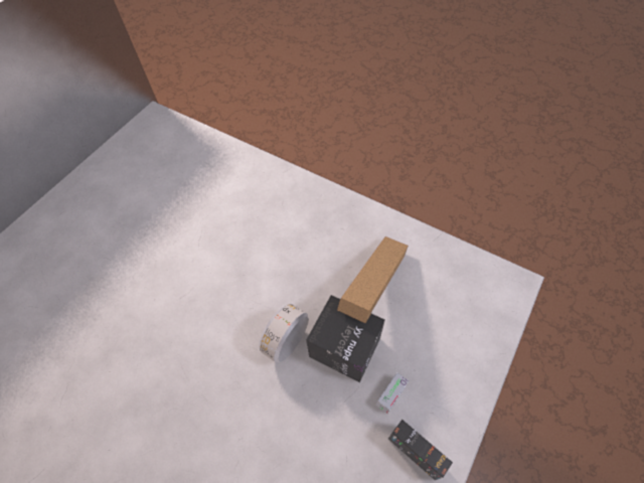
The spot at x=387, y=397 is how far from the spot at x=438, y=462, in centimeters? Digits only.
10
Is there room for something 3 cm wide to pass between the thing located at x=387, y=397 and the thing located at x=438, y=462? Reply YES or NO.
NO.
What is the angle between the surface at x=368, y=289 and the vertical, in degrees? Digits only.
63
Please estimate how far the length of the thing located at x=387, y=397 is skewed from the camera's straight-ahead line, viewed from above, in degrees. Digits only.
40
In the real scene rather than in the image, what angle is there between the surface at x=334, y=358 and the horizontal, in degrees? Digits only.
89
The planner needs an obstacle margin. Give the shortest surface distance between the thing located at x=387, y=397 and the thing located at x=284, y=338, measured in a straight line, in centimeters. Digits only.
15
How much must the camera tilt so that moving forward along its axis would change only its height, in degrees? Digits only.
32
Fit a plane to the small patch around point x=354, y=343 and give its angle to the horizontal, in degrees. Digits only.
0
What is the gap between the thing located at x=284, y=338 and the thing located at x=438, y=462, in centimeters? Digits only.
18
